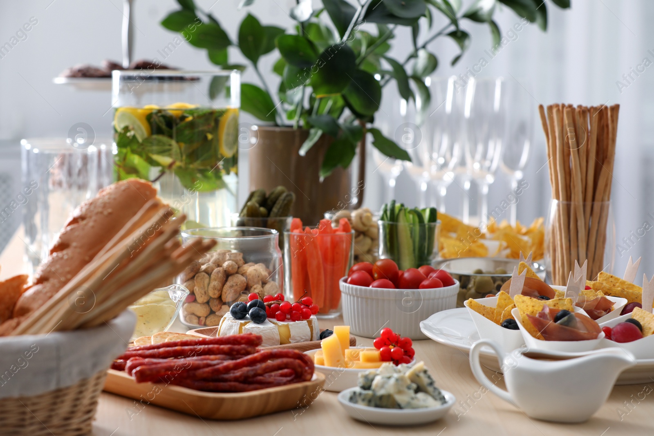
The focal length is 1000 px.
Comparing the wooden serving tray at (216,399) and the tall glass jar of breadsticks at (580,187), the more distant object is the tall glass jar of breadsticks.
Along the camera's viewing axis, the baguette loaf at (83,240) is 36 in out.
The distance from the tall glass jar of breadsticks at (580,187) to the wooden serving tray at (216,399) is 23 in.
